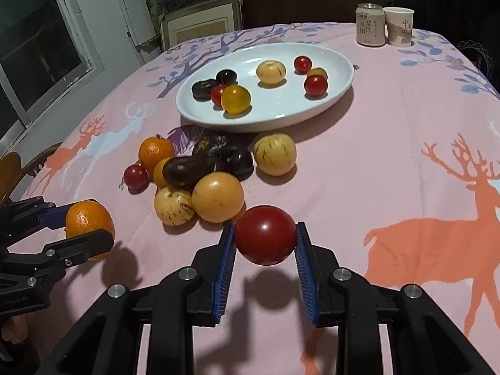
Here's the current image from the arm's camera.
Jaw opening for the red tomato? About 30 mm
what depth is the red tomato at About 104 mm
